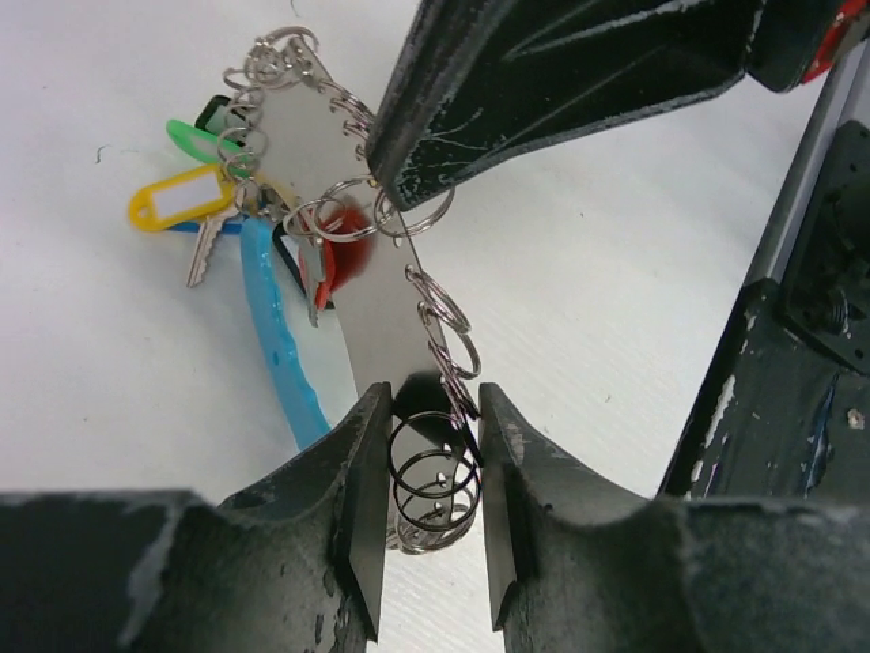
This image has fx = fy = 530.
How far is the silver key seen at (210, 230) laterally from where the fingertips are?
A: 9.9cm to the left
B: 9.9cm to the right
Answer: A: 9.9cm to the left
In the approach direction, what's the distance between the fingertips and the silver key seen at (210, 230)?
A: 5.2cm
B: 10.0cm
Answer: B: 10.0cm
